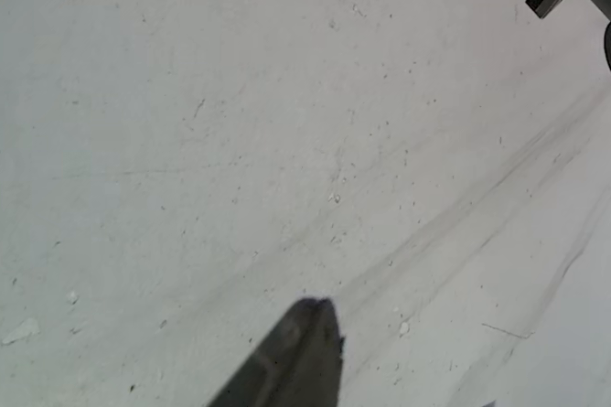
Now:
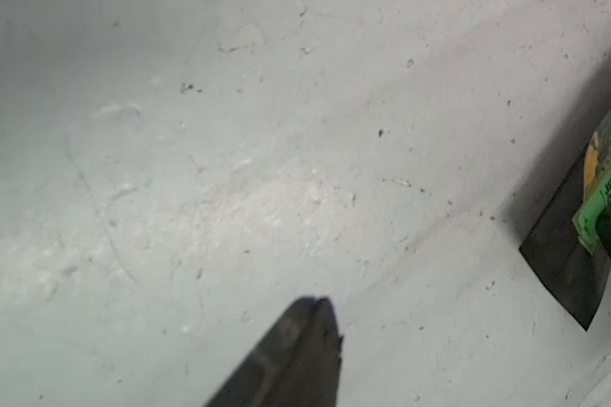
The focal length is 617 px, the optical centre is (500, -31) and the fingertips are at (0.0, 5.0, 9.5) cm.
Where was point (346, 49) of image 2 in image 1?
[108, 323]
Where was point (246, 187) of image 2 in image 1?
out of view
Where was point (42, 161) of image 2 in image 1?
out of view
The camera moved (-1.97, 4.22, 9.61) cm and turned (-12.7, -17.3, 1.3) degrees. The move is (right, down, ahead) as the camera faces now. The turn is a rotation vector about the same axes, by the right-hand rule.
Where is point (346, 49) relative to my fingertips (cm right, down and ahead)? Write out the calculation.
Same point in image 1: (108, 323)
Lens distortion: small, but non-square pixels can throw off triangulation
Depth: about 15.7 cm
Right of the camera = (x - centre x) * depth / focal length = (346 - 500) * 15.7 / 617 = -3.9 cm
Down from the camera = (y - centre y) * depth / focal length = (49 - (-31)) * 15.7 / 617 = 2.0 cm
Offset = (right, down, depth) - fingertips = (-3.9, 2.0, 15.7) - (0.0, 5.0, 9.5) = (-3.9, -3.0, 6.2) cm
Between the fingers? no
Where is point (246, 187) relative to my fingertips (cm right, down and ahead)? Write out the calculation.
Same point in image 1: out of view, so can't triangulate
Depth: about 14.4 cm
Right of the camera: about -6.0 cm
Down from the camera: about 4.8 cm
Offset = (right, down, depth) - fingertips = (-6.0, 4.8, 14.4) - (0.0, 5.0, 9.5) = (-6.0, -0.2, 4.9) cm
Between the fingers? no
